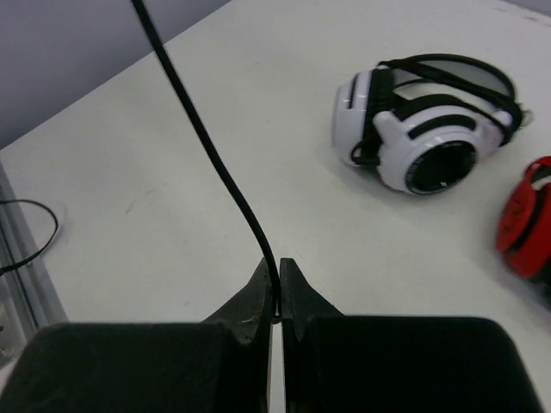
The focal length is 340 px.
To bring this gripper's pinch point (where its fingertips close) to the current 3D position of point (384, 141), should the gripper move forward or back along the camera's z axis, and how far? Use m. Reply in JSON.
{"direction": "forward", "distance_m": 0.152}

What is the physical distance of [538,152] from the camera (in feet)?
1.153

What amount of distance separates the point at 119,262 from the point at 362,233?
0.270m

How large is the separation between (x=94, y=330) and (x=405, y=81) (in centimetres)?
44.0

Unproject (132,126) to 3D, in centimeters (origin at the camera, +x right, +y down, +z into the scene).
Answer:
(-21.3, -11.9, 48.7)

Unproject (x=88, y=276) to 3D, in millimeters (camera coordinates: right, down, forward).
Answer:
(-216, 76, 378)

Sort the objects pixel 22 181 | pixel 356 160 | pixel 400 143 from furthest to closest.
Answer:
pixel 22 181 → pixel 356 160 → pixel 400 143

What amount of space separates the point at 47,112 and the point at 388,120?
1.856 ft

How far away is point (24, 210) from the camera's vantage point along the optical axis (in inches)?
17.53

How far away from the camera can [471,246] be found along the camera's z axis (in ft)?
1.040

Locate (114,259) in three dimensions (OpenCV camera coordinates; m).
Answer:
(-0.189, 0.057, 0.383)

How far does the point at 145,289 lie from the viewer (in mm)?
357

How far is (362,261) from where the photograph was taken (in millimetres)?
329

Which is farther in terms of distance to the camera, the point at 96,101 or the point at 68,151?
the point at 96,101

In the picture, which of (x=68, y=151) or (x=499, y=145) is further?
(x=68, y=151)

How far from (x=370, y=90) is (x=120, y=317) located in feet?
1.097

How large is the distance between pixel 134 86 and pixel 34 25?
0.152 m

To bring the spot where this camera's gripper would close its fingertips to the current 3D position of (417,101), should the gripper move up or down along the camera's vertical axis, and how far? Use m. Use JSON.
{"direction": "up", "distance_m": 0.117}

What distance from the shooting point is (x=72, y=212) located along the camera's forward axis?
0.429m

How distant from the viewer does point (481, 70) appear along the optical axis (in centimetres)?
38.2

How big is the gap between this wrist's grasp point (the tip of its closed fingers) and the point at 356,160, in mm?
198

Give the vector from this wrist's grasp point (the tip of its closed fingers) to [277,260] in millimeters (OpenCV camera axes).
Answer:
(0, 29, 198)

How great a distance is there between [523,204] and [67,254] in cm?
46.6

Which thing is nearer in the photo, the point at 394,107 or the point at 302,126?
the point at 394,107

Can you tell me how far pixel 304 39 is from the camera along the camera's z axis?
0.513m

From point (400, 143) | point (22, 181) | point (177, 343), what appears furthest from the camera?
point (22, 181)

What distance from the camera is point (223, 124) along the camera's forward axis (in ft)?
1.493
